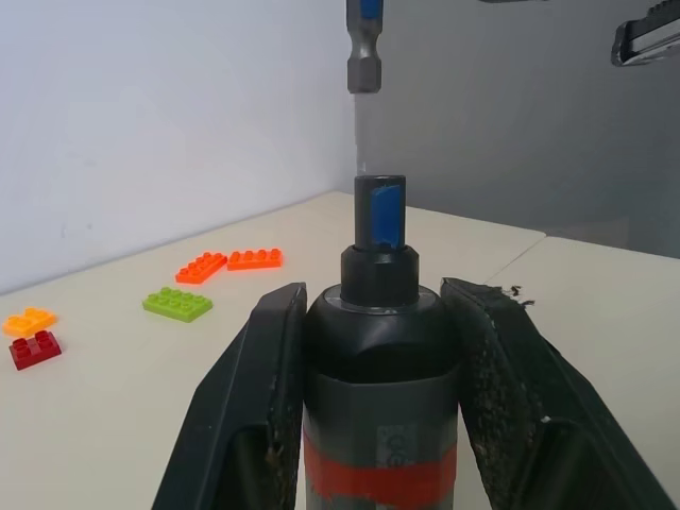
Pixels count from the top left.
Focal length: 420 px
Relative to the camera, the spot at pixel <139, 242> sits at a depth of 59 centimetres.
Relative to the camera, the spot at pixel <46, 301> sits at a depth of 46 centimetres.
Relative to the camera, the spot at pixel <396, 377> sits at a depth of 8 centimetres.
Relative to the camera, the spot at pixel <215, 291> sits at a depth of 46 centimetres.
